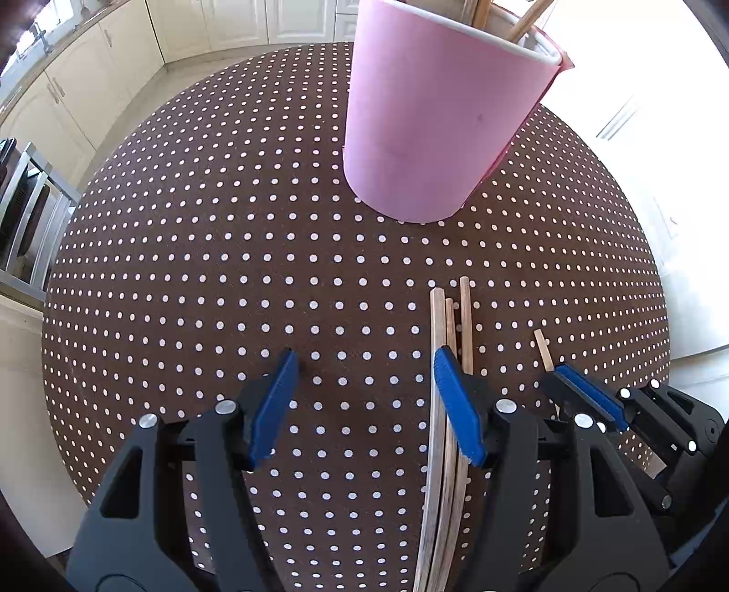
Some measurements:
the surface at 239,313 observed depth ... 12.5 cm
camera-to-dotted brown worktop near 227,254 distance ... 13.2 cm
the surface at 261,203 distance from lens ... 14.3 cm
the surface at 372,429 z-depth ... 11.6 cm
